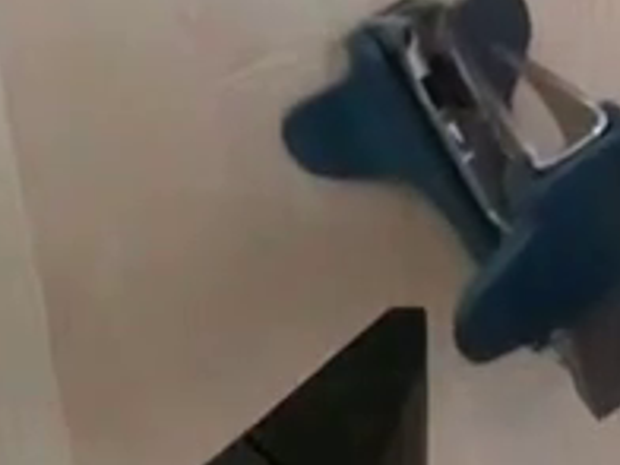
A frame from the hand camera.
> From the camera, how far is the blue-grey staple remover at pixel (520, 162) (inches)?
4.5 in
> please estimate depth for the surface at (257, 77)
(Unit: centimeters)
13.0 cm
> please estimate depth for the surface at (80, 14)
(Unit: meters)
0.126 m
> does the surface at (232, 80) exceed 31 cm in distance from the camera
No
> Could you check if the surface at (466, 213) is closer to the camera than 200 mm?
Yes
